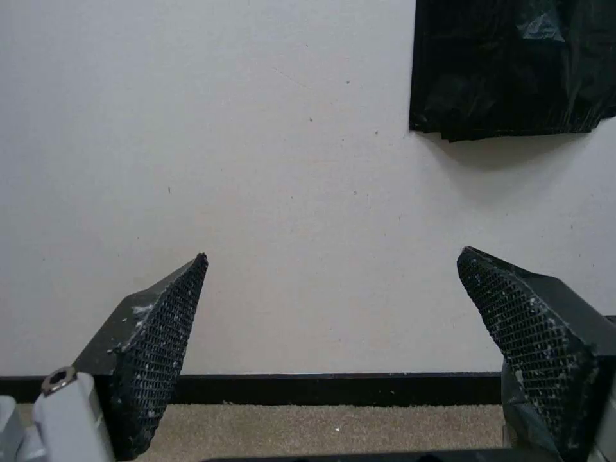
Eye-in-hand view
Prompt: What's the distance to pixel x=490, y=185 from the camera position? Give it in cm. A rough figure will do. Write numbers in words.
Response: fifty-one centimetres

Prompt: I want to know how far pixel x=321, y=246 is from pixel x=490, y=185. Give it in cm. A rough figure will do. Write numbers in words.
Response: twenty-nine centimetres

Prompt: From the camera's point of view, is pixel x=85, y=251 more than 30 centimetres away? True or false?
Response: true

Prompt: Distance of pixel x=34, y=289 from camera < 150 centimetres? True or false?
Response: true

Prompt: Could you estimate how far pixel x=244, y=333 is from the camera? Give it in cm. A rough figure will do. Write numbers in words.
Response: sixty-two centimetres

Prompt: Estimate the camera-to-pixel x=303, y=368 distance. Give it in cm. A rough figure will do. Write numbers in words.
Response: sixty-two centimetres

